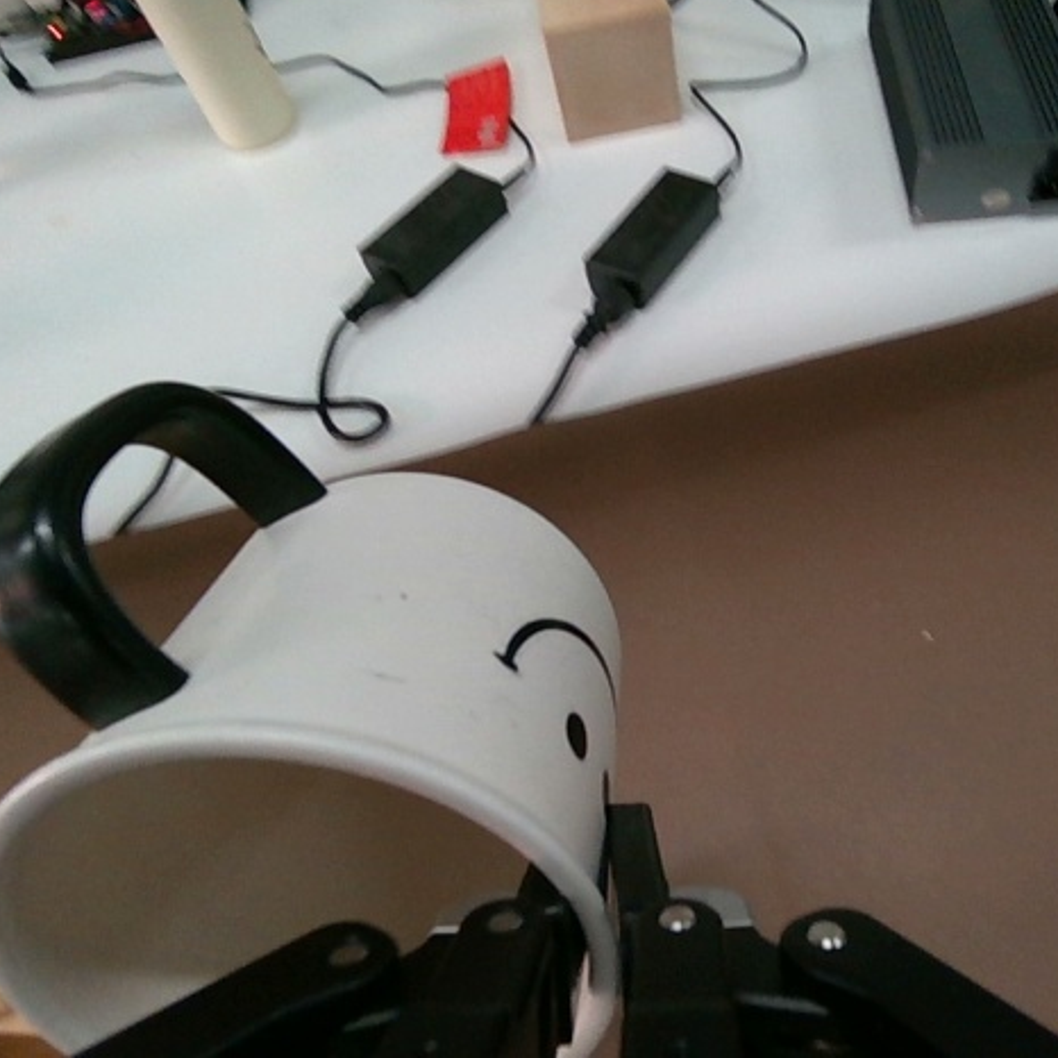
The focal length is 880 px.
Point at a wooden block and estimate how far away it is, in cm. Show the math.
Position in the image: (605, 14)
Edge pixels: (549, 56), (670, 33)
Apparent size = √((670 − 549)² + (56 − 33)²) = 123 px
Actual size ≈ 9.0 cm
Distance from the camera = focal length × actual size / apparent size = 880 × 9.0 / 123 = 64.4 cm
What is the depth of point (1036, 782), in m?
0.39
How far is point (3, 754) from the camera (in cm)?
45.6
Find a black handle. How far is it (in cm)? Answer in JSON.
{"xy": [46, 598], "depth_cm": 10.7}
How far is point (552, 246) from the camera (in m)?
0.64
